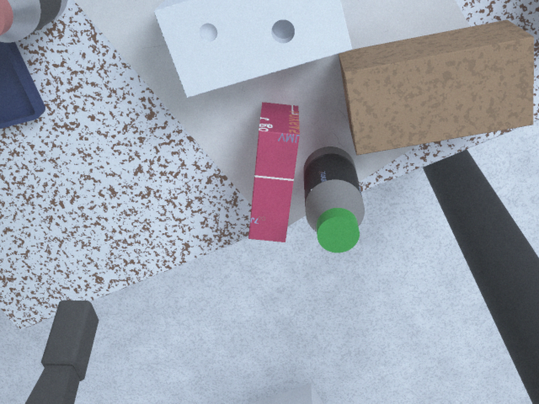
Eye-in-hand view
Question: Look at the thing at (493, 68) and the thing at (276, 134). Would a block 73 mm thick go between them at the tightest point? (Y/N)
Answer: N

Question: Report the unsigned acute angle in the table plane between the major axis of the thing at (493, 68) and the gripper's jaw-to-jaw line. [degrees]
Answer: 11 degrees

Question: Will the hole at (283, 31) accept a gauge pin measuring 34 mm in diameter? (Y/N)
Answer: N

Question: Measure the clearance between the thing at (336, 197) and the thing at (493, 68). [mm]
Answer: 20 mm

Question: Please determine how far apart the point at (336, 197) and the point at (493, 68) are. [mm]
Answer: 140 mm

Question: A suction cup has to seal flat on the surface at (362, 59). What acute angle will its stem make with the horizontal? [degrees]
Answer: 0 degrees

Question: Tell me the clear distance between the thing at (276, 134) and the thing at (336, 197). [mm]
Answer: 11 mm

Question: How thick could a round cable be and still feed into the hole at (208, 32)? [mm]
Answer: 12 mm

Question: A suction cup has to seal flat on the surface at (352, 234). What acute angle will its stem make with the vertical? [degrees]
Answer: 0 degrees

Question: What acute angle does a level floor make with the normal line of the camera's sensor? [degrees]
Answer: 62 degrees

